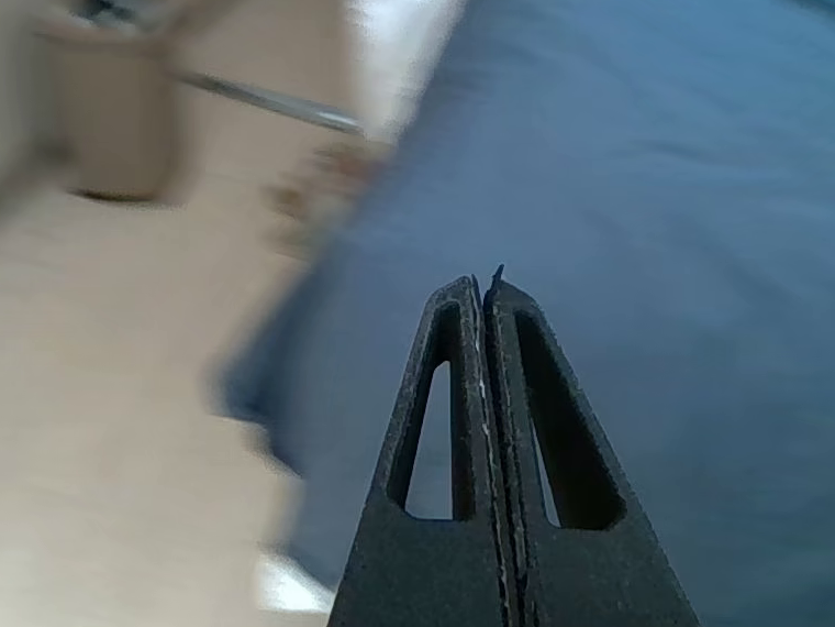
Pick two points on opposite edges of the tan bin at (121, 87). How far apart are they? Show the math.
Physical span ≈ 14.2 cm
Edges: (54, 87), (174, 87)
Apparent span = 174 − 54 = 120 px
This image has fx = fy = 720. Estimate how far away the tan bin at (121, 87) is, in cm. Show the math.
Distance = focal length × physical span / apparent span = 720 × 14.2 / 120 = 85.2 cm
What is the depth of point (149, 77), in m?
0.893
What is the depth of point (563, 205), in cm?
31.8
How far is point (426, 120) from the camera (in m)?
0.356
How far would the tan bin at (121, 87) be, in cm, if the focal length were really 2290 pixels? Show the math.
Distance = focal length × physical span / apparent span = 2290 × 14.2 / 120 = 271.0 cm
